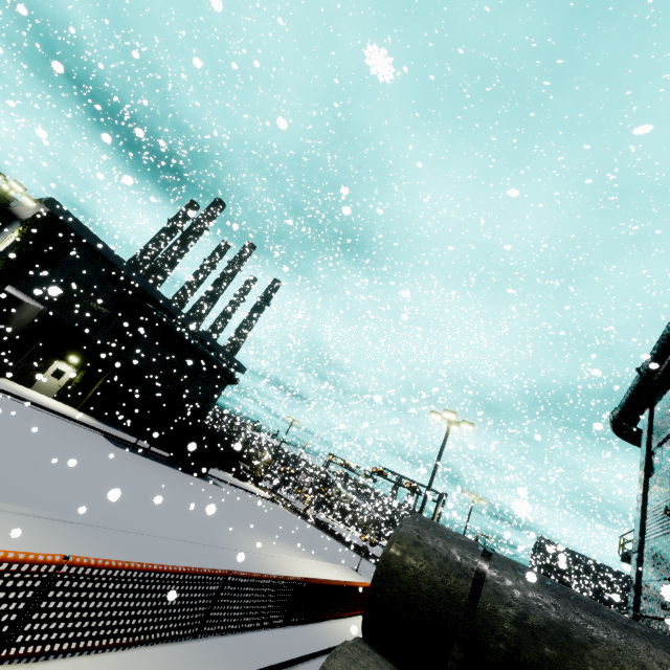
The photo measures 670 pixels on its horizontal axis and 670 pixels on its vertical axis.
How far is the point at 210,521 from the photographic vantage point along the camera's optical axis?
1584 centimetres

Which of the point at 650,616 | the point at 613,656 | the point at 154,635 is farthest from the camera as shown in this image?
the point at 650,616

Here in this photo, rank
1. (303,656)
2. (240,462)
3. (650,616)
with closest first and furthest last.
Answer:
(303,656), (650,616), (240,462)

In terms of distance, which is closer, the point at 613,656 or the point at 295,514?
the point at 613,656

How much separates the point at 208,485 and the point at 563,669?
89.2ft

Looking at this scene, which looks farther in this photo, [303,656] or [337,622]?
[337,622]

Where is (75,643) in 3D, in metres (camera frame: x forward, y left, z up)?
(4.54, 3.51, -4.17)

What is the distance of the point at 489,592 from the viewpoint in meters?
4.29

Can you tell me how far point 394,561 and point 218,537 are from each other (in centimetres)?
1206

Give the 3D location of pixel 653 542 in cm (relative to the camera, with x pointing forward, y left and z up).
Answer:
(1440, -1370, -893)

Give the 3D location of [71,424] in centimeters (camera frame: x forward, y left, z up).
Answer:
(2052, 1612, -548)

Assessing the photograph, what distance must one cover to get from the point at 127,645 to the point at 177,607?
2.71 feet

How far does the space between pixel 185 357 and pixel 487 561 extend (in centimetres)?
3206

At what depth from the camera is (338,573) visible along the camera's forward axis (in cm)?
1869

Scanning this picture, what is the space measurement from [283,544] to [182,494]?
21.4 feet

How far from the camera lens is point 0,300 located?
1110 inches

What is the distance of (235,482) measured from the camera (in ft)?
119

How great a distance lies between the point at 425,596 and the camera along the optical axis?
4.39m

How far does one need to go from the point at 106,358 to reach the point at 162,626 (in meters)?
26.1

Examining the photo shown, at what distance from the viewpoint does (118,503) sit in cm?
1162

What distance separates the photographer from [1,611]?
12.0ft

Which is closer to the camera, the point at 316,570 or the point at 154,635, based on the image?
the point at 154,635

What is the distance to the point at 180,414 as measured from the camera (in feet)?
80.9
